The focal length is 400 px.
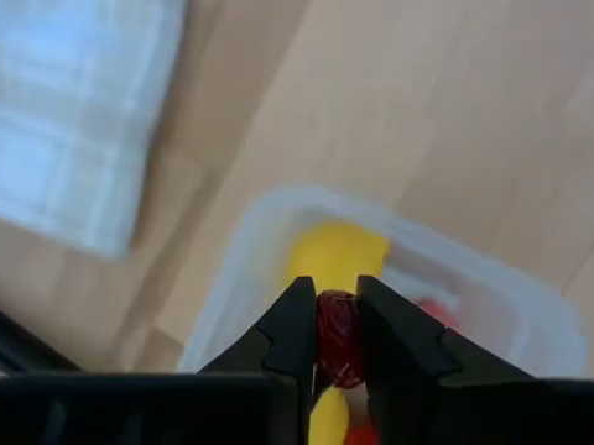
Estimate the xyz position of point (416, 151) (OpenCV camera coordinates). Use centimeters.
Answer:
(6.4, -3.8, 21.8)

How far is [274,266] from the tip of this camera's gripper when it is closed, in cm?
12.8

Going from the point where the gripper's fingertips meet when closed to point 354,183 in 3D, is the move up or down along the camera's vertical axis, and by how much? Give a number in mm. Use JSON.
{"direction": "up", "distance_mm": 42}

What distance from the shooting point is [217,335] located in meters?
0.245

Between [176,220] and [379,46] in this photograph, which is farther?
[176,220]

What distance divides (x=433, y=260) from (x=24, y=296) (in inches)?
10.59

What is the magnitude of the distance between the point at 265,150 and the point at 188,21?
3.54 inches

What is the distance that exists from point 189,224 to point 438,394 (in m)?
0.212

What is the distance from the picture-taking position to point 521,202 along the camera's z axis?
210mm

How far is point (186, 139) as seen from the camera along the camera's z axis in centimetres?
24.0

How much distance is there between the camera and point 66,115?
210 mm

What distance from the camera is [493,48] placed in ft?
0.680

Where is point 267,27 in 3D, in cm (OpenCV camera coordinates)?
(-1.7, -11.1, 22.7)

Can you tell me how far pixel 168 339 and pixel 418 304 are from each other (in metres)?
0.154

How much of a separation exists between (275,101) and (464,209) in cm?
12.0

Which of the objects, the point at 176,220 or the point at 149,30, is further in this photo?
the point at 176,220

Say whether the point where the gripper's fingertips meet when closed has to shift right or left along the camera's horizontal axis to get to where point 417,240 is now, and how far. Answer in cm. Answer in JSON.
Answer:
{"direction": "right", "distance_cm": 5.9}

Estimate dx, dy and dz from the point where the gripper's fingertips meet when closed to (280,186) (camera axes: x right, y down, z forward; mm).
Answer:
(-17, -41, 122)

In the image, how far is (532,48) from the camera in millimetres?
204

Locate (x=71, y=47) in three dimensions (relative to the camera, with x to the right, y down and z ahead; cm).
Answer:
(-11.8, -9.2, 20.6)

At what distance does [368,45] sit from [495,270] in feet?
0.456

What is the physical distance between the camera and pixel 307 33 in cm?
22.3

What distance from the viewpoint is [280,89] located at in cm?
22.8

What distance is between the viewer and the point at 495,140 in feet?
0.689
